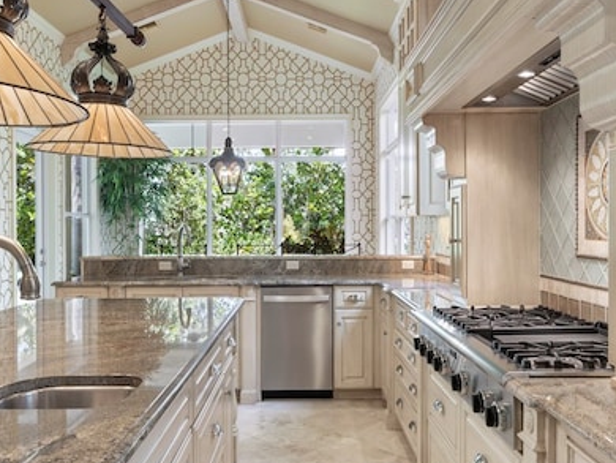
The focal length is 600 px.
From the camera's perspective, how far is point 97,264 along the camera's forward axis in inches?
198

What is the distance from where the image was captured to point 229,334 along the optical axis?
3026 millimetres

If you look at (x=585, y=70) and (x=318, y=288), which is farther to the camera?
(x=318, y=288)

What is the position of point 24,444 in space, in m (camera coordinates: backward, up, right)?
(-1.05, -0.38, -0.50)

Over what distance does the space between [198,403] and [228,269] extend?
3.18 metres

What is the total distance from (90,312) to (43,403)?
1224mm

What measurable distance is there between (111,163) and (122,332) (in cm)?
575

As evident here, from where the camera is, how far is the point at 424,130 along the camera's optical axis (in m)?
3.08

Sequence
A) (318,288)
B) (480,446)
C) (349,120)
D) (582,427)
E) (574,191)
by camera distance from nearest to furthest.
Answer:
(582,427) → (480,446) → (574,191) → (318,288) → (349,120)

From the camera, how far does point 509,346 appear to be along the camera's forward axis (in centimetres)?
186

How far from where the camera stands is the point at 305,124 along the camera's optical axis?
7971mm

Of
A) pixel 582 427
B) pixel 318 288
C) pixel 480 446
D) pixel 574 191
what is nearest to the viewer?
pixel 582 427

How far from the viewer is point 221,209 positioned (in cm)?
808

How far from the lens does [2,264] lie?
534 cm

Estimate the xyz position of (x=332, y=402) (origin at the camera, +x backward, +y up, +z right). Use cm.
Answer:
(-460, -131, 19)

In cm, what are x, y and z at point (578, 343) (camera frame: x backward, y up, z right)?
(-194, -36, 87)

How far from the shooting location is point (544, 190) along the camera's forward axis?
113 inches

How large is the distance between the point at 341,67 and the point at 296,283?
13.1 ft

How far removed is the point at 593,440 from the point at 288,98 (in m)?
7.06

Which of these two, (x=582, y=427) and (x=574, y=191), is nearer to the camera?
(x=582, y=427)

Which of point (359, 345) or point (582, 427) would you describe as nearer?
point (582, 427)

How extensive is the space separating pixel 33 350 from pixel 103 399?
474mm

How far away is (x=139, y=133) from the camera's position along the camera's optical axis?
2180 millimetres
